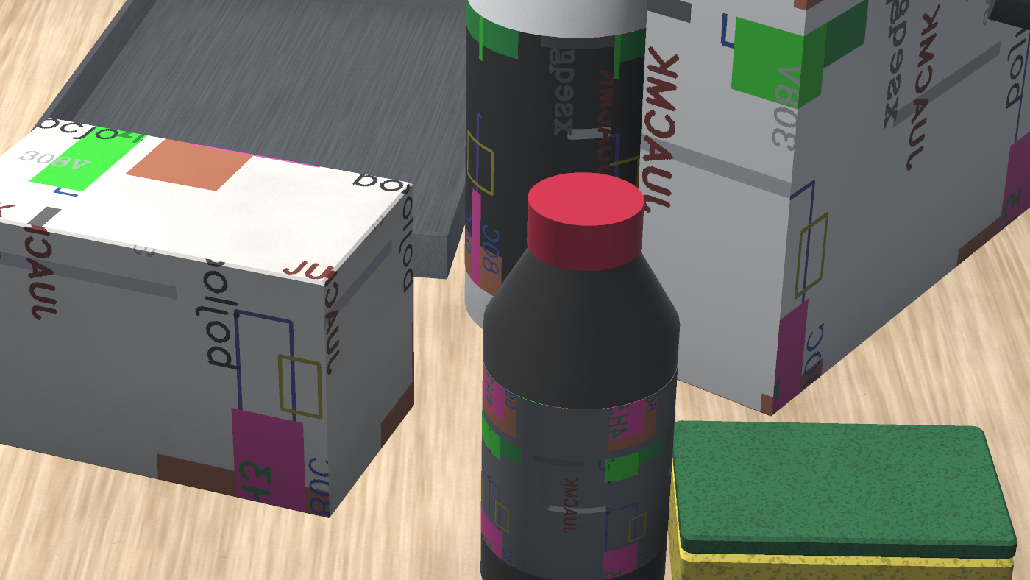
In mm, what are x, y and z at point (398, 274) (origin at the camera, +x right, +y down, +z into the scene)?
(-35, -5, 690)

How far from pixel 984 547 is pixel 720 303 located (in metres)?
0.14

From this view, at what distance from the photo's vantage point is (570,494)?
0.61 meters

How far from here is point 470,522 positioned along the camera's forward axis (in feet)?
2.21

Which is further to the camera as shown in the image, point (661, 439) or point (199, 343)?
point (199, 343)

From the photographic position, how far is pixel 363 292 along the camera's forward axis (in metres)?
0.66

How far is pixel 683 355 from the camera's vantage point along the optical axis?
2.417 feet

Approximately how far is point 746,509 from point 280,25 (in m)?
0.43

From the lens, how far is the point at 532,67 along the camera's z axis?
2.330 ft

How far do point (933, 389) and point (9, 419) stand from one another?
0.950 ft

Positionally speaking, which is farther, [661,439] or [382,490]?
[382,490]

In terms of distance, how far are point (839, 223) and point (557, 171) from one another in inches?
3.51

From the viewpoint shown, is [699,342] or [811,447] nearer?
[811,447]

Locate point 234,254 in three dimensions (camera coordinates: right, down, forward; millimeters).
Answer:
(-78, -10, 647)

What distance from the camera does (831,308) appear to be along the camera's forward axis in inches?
28.95

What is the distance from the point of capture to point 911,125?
29.20 inches

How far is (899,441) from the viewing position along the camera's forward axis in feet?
2.14
